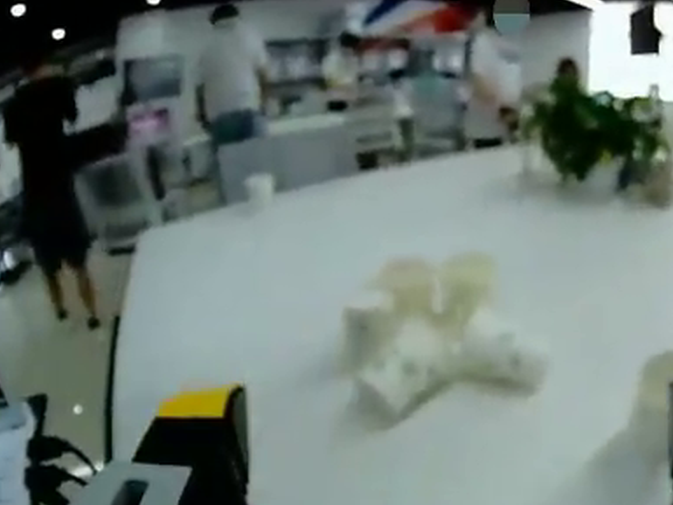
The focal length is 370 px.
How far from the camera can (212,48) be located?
2087 millimetres

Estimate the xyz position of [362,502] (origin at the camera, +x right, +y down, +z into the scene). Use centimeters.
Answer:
(0.6, 21.0, 26.5)

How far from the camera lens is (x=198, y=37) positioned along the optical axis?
13.468 ft

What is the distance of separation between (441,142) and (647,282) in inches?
69.26

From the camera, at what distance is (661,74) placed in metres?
3.176

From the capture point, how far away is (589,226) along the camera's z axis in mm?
639

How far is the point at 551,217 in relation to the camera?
71.1 cm

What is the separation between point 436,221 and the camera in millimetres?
777

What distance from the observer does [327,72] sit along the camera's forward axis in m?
3.841

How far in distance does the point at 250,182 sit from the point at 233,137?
4.935 feet

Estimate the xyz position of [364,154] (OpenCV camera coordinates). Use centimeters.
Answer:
(22.0, -82.6, 309.5)

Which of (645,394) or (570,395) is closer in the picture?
(645,394)

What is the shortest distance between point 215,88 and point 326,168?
4.769 feet

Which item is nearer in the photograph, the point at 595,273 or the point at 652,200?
the point at 595,273

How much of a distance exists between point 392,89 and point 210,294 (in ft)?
9.215

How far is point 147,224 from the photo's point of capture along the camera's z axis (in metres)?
1.966

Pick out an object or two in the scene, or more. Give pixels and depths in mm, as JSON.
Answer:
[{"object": "white table", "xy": [289, 327], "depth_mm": 514}, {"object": "potted plant", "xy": [595, 131], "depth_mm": 649}]

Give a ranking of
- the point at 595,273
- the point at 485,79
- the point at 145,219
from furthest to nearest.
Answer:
the point at 145,219, the point at 485,79, the point at 595,273
